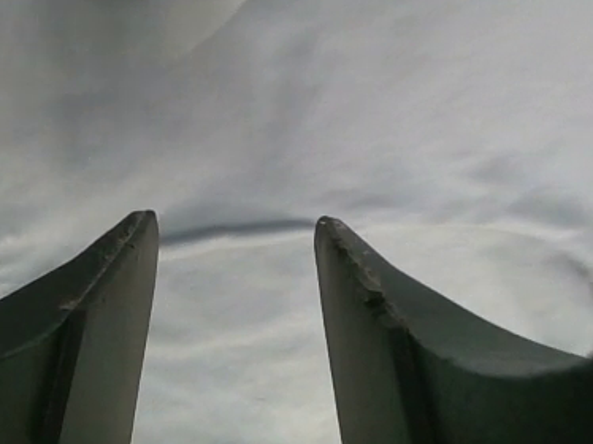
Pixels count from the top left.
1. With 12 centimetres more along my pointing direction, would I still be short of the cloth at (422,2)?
no
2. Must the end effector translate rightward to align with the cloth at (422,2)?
yes
